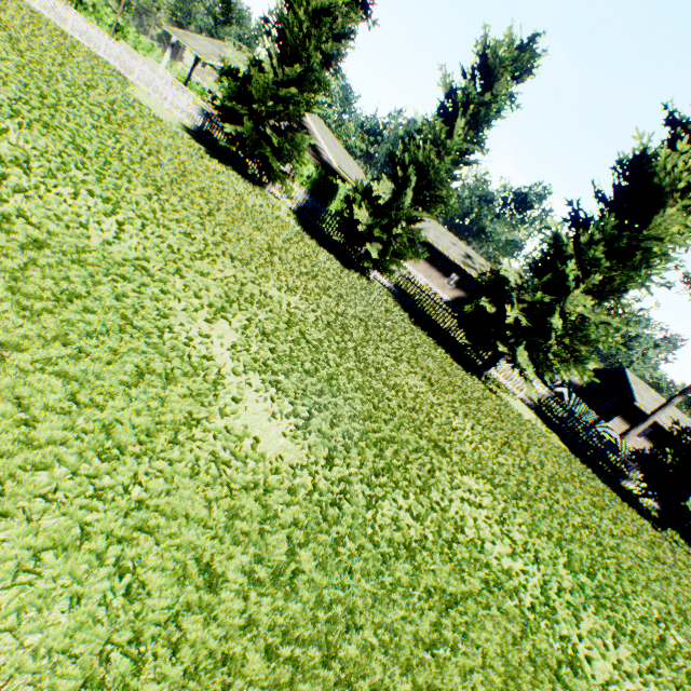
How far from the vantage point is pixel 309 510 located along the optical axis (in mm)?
3268

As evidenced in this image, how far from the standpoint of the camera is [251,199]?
45.9ft

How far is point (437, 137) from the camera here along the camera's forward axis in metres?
12.9

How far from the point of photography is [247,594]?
2299 millimetres

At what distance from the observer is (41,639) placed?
62.7 inches

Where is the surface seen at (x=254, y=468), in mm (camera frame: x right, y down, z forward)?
(-822, 1104, 3113)

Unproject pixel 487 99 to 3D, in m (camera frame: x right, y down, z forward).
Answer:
(5.18, -8.95, 12.59)

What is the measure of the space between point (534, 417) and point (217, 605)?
1765 cm

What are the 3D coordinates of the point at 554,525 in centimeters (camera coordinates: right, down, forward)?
(415, 357, 686)

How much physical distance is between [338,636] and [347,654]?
0.12m

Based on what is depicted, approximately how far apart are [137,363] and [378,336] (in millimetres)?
7025

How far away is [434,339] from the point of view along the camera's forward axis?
15.5m

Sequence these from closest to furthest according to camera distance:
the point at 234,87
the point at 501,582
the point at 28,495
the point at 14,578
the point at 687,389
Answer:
the point at 14,578 → the point at 28,495 → the point at 501,582 → the point at 234,87 → the point at 687,389

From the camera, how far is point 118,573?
2021 millimetres

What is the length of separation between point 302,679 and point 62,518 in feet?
5.69

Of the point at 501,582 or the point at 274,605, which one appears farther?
the point at 501,582

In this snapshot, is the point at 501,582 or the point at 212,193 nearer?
the point at 501,582

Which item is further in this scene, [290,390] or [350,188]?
[350,188]

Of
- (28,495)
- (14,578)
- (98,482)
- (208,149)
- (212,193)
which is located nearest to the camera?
(14,578)

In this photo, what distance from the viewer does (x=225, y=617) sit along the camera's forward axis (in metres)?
2.14

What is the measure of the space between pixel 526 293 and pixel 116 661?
566 inches

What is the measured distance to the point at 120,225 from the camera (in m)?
5.27

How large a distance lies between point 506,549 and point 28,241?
283 inches
